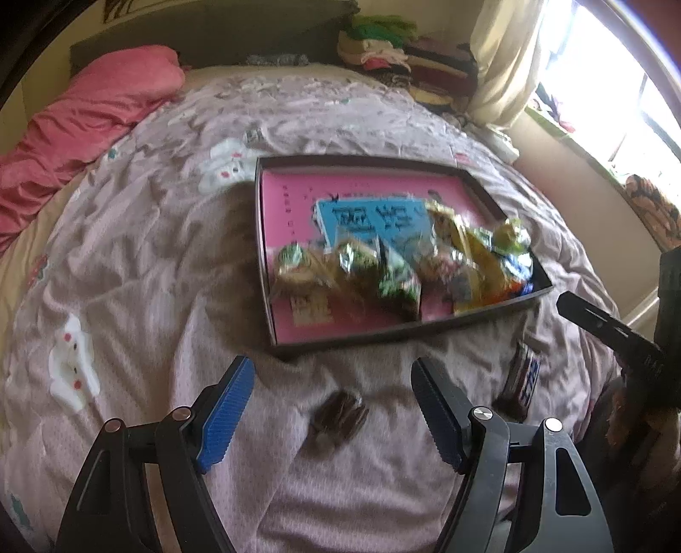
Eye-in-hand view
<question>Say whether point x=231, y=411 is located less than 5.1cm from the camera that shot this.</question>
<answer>Nope</answer>
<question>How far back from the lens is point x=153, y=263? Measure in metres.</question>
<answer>0.194</answer>
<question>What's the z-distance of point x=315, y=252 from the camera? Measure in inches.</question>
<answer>7.8</answer>
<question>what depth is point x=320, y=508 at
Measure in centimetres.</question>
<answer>12.0</answer>
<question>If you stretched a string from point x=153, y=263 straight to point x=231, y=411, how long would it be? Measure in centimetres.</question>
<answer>18.1</answer>
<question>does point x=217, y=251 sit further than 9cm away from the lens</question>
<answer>Yep</answer>
